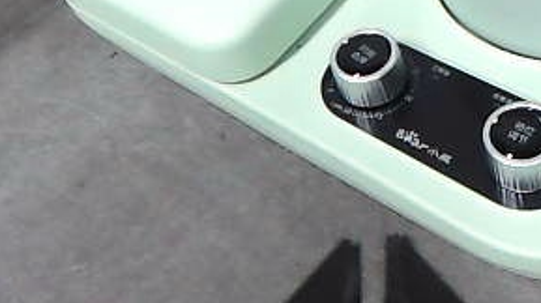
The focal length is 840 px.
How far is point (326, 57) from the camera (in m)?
0.418
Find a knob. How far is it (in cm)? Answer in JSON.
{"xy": [523, 133], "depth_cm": 34.7}
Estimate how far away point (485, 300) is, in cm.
38.0
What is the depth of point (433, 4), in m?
0.426
